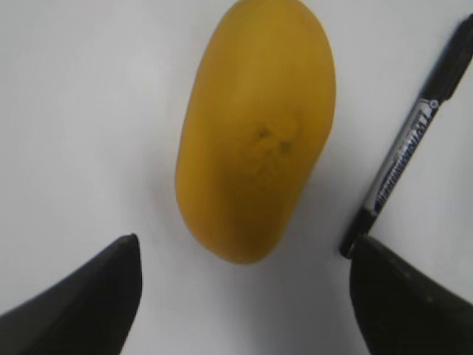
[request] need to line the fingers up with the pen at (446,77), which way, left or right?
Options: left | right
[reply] right
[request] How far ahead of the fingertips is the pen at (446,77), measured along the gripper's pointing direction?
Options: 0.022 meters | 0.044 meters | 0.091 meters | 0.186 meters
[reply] 0.091 meters
